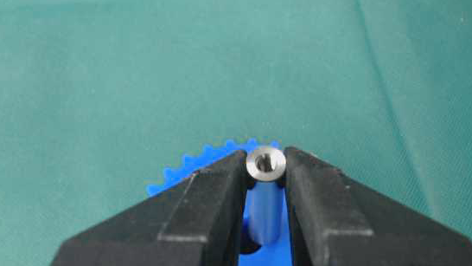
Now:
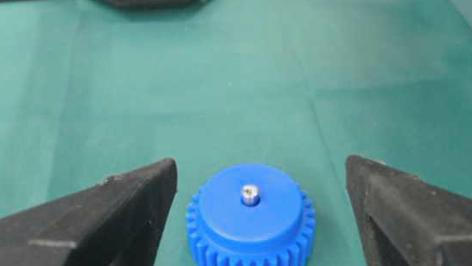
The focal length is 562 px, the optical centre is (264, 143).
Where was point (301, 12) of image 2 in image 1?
out of view
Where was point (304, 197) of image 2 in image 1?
hidden
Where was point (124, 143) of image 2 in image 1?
[3, 38]
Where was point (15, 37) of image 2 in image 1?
out of view
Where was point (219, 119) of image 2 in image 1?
out of view
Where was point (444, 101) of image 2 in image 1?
out of view
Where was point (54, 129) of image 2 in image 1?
out of view
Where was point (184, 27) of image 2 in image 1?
out of view
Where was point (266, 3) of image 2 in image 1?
out of view
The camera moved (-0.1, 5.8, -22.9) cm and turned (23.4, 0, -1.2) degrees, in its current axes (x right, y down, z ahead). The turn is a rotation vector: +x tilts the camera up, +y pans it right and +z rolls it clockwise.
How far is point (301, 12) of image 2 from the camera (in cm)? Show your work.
Match in image 1: out of view, so can't triangulate
Estimated depth: about 68.0 cm
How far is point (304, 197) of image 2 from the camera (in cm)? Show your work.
Match in image 1: hidden, so can't triangulate
Estimated depth: about 41.0 cm
